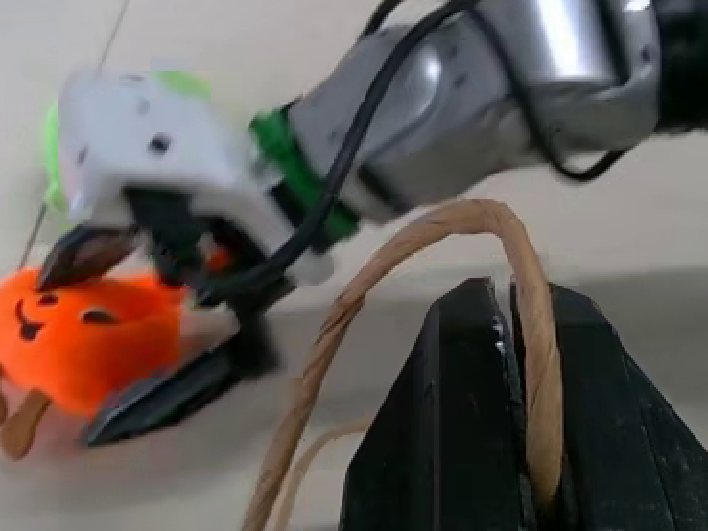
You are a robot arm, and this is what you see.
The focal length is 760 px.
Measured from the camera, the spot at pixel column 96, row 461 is thirty-two centimetres away.
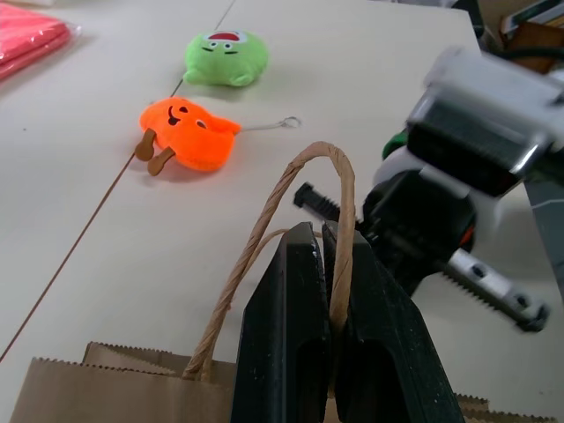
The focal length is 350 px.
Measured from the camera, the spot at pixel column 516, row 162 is twelve centimetres away.
